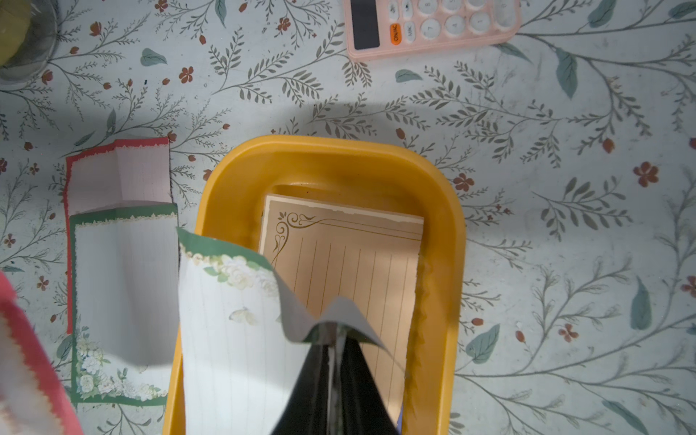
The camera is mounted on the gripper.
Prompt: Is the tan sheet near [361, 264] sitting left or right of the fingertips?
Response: right

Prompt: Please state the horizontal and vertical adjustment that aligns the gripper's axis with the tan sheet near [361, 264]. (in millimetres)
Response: right by 17 millimetres, then down by 32 millimetres

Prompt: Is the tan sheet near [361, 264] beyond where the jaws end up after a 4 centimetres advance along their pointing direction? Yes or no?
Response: yes

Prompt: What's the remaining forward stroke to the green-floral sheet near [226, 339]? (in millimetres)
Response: roughly 14 millimetres

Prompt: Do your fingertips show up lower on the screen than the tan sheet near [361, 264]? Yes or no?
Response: yes

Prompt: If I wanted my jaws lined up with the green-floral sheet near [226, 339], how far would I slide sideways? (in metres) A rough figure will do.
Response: left by 0.05 metres

